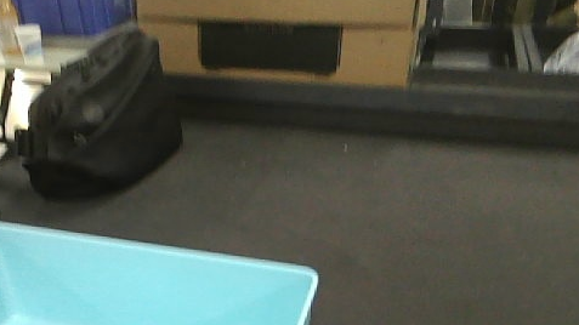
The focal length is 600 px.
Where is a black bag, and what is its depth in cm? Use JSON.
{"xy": [96, 112], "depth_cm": 83.3}
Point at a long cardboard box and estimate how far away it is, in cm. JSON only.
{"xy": [278, 27], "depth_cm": 107.7}
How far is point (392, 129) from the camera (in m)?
1.016
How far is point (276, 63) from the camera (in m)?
1.111
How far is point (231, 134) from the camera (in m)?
1.070
